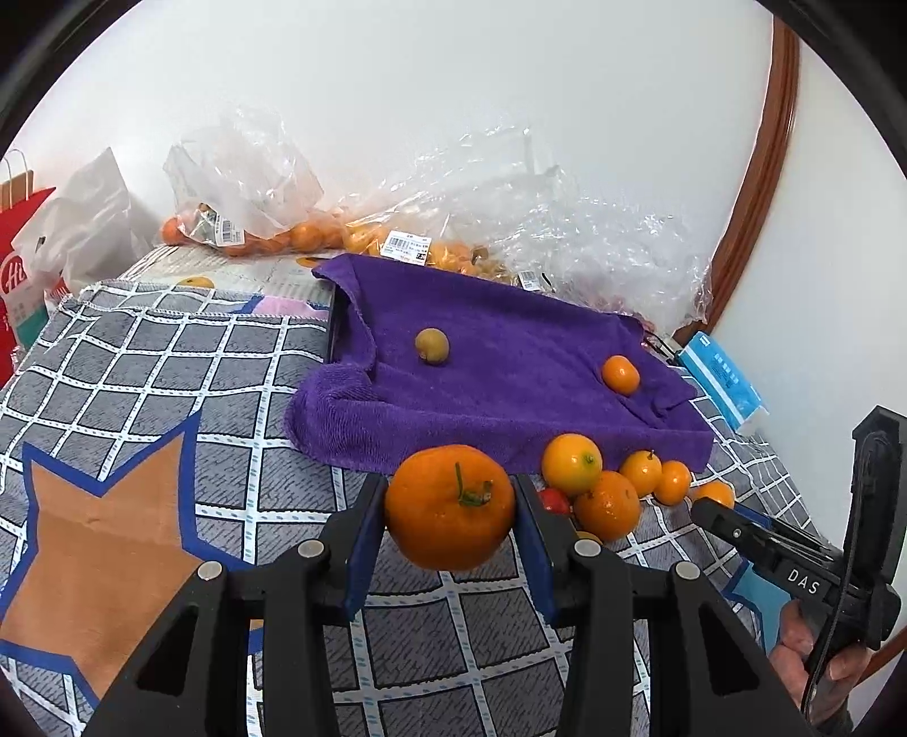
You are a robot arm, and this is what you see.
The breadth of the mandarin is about 39 mm.
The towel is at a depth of 292 mm.
